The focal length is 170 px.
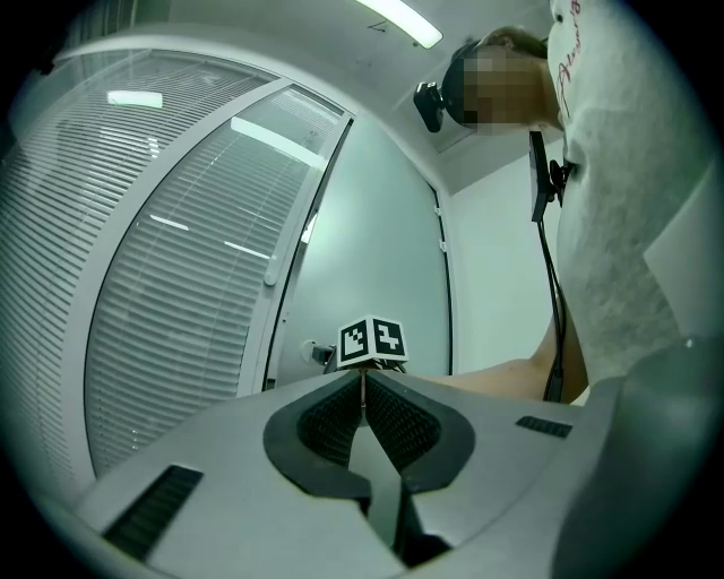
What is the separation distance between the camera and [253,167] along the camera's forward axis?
0.411m

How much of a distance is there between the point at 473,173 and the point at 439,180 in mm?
618

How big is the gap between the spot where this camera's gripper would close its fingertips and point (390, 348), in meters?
0.128

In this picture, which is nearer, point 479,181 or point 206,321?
point 206,321

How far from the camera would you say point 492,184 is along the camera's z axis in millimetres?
1070

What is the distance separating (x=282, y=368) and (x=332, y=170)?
26.52 inches

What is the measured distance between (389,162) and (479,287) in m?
0.975

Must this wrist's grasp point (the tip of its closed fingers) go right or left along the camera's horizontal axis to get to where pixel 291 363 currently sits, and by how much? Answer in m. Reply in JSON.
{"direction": "left", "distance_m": 0.177}

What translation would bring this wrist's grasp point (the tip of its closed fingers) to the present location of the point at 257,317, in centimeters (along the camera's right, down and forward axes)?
(-23.7, 1.1, 22.4)

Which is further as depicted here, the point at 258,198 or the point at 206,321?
the point at 258,198

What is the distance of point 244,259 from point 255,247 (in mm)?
40

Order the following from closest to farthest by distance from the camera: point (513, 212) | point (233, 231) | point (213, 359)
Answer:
point (213, 359) < point (233, 231) < point (513, 212)

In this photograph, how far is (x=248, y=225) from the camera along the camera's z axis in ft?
1.226

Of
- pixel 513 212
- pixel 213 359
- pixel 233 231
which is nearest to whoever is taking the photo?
pixel 213 359

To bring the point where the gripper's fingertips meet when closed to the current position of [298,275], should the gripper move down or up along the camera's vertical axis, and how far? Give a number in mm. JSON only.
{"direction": "up", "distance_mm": 86}

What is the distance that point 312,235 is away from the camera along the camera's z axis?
0.477 m

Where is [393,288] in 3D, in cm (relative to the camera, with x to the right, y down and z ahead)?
(11.4, 0.4, 64.1)

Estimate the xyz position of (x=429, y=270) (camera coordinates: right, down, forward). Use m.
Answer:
(0.340, -0.088, 0.842)

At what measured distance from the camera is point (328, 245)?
0.506 m

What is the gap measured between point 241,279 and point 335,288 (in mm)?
248

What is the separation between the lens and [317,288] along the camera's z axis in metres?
0.457

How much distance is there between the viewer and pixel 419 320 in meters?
0.705

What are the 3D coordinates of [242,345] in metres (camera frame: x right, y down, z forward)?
(-0.252, 0.121, 0.305)

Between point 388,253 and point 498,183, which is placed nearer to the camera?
point 388,253

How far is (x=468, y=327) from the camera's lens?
954 mm

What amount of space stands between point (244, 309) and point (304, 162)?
526 mm

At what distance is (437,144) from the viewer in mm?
1853
